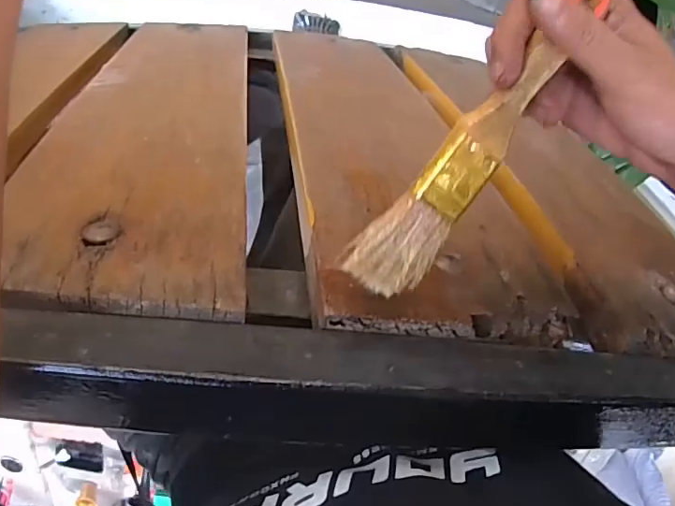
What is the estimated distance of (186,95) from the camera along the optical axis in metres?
0.450

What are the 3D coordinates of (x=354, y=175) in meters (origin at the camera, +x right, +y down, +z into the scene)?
(0.011, -0.048, 0.355)

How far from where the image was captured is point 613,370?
0.854 feet

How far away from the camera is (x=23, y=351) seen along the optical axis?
7.75 inches

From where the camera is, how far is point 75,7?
2.470 feet

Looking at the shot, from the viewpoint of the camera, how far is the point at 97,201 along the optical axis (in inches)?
11.09

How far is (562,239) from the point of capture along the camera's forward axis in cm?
34.9

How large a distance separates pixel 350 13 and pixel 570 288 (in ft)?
2.263

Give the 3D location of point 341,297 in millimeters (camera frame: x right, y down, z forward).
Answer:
(2, 19, 248)

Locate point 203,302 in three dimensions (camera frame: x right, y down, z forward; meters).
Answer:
(-0.055, 0.020, 0.234)

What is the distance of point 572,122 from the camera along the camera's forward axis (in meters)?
0.267

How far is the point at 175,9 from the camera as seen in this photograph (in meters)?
0.759

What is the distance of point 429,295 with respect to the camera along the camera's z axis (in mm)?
264

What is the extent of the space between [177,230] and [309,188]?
0.306 feet
